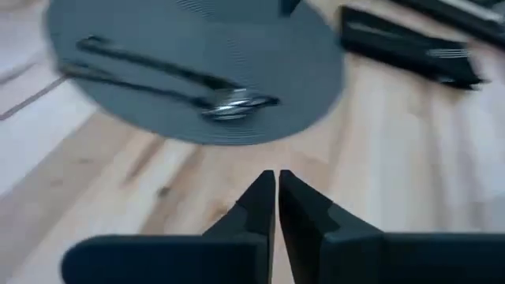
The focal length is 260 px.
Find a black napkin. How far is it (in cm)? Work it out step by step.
Position in the image: (434, 56)
Edges: (340, 28), (471, 69)
Apparent span = sqrt((471 - 340)^2 + (69 - 28)^2) = 137 px
Real span: about 21.9 cm
Distance = focal length * real span / apparent span = 260 * 21.9 / 137 = 41.6 cm
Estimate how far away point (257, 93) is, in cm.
28.1
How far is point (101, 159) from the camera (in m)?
0.205
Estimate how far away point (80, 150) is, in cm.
20.6
